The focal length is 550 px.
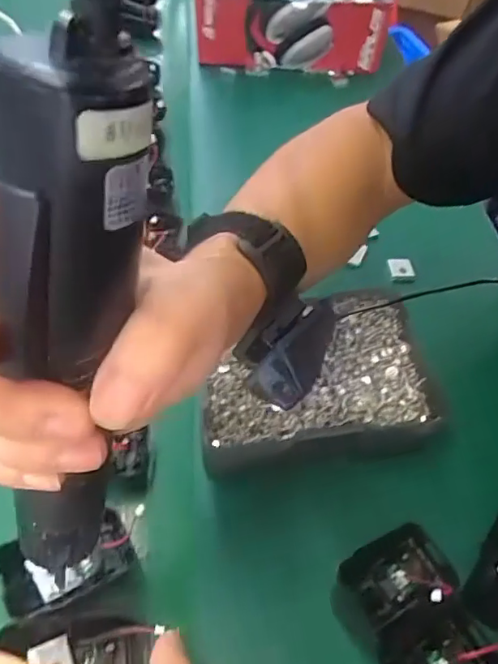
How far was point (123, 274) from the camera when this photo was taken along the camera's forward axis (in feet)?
0.52

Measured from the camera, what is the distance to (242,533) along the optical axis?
378 mm

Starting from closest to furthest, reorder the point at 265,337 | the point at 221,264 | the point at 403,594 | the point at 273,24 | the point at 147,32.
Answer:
the point at 221,264
the point at 265,337
the point at 403,594
the point at 273,24
the point at 147,32

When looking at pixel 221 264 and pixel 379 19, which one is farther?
pixel 379 19

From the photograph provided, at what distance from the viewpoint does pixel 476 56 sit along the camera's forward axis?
0.930ft

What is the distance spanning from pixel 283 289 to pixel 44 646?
219 millimetres

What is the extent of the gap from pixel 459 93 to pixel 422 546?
0.26 metres

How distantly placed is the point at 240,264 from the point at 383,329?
0.590ft

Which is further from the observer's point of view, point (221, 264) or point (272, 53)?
point (272, 53)

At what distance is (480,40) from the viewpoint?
0.933 ft

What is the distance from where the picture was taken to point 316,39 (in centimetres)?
66.5

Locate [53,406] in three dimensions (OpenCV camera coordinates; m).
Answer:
(-0.055, 0.021, 0.154)

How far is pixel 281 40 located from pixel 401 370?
1.589 feet

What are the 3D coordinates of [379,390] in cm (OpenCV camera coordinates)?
(8.8, 3.9, 36.7)

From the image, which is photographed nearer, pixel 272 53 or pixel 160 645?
pixel 160 645

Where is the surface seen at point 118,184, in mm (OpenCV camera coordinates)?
(-31, -35, 128)

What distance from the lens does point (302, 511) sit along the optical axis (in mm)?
388

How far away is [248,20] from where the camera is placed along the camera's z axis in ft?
2.09

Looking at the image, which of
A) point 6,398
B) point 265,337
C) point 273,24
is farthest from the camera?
point 273,24

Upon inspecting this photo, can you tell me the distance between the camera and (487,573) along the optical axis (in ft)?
1.06

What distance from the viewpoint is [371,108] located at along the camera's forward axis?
32.9 cm

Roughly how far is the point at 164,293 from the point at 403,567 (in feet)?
0.81

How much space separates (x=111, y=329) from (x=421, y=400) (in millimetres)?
259
